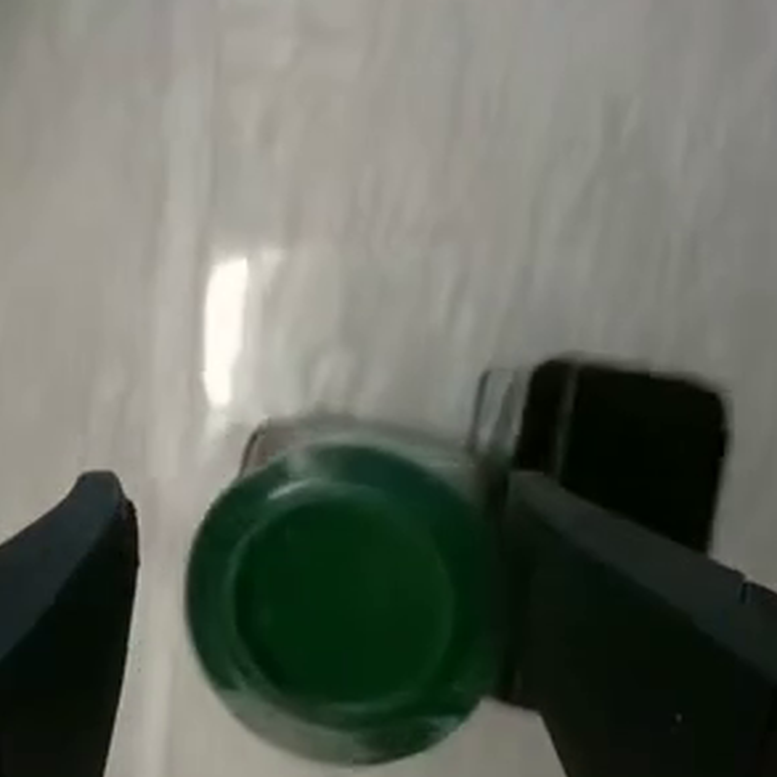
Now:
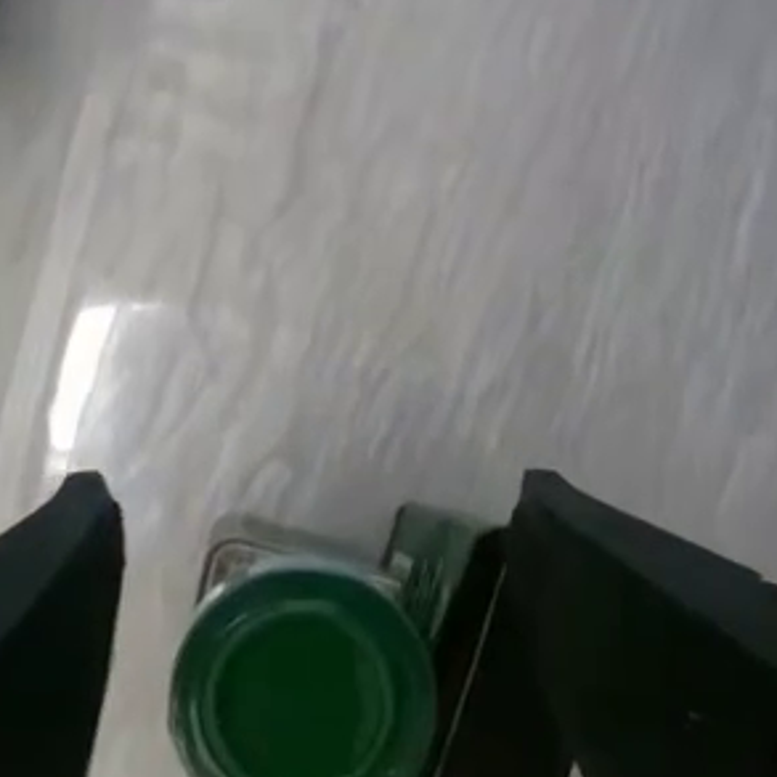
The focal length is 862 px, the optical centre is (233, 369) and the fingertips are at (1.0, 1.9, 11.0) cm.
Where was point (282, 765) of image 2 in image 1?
[322, 679]
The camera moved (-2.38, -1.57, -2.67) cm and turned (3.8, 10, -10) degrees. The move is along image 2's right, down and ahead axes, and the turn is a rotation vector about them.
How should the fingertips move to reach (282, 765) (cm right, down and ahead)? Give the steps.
In image 1: (322, 679)
Lens distortion: small
Without the rotation = (322, 679) rotated by (-3.8, -10, 10) degrees = (110, 744)
Disparity in x = 110 - 282 = -172 px
Pixels from centre = 110 - 233 = -123 px
Depth = (focal length * move right - pixels from centre * move ahead) / disparity = (862 * (-2.38) - (-123) * (-2.67)) / (-172) = (-2051.56 - 328.41) / (-172) = -2379.97 / (-172) = 13.8 cm
Right of the camera = (x - centre x) * depth / focal length = (282 - 233) * 13.8 / 862 = 0.8 cm
Down from the camera = (y - centre y) * depth / focal length = (765 - 369) * 13.8 / 862 = 6.3 cm
From the fingertips = (right, down, depth) - fingertips = (0.8, 6.3, 13.8) - (1.0, 1.9, 11.0) = (-0.2, 4.4, 2.8) cm
Between the fingers? no
